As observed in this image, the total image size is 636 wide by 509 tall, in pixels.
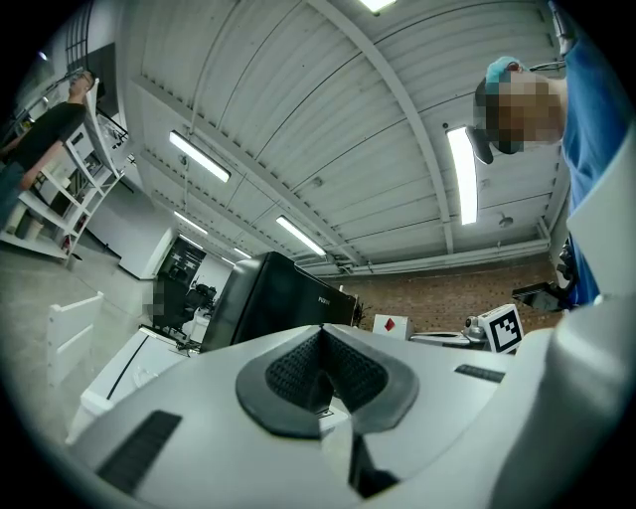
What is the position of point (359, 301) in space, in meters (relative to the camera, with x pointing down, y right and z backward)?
(1.138, 0.911, -3.306)

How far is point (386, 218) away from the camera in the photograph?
7.542 ft

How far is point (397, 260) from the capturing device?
10.651 ft

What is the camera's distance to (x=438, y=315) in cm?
209.9

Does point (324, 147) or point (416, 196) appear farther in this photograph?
point (416, 196)

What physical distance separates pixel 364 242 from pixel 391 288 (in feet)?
3.77

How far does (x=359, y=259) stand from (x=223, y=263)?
15.728 feet

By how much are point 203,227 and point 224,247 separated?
39.10 inches

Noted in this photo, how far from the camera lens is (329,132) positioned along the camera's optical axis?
1401 millimetres

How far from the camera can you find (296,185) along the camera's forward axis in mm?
2204

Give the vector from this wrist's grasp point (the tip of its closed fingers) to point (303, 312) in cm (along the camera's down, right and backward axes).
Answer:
(11.8, -5.3, -29.9)

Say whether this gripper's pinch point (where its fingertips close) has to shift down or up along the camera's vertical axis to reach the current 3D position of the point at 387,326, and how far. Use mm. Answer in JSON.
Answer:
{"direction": "down", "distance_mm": 1127}

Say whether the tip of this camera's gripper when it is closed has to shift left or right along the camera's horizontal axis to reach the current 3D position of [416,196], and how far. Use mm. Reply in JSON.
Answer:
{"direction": "right", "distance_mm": 1309}

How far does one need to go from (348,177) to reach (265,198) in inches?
61.90

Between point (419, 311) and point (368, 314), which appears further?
point (368, 314)

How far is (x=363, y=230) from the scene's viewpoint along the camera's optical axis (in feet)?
8.93

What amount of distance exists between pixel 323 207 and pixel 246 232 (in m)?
2.32

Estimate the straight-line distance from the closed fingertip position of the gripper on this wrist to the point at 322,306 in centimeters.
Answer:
37.0

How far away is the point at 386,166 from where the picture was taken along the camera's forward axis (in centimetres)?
157.1

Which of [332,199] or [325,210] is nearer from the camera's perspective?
[332,199]

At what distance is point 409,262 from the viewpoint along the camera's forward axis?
8.404 feet

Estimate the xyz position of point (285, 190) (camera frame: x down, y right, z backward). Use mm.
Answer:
(-993, -542, -2279)

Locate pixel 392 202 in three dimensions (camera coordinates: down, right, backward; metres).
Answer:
(-0.723, 1.044, -1.993)

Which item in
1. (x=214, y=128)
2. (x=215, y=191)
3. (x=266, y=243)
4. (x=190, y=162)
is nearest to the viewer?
(x=214, y=128)

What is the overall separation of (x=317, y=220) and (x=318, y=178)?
2.748 feet

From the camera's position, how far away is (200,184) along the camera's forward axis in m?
2.63

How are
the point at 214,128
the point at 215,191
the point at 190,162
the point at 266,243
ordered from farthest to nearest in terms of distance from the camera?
the point at 266,243 > the point at 215,191 > the point at 190,162 > the point at 214,128
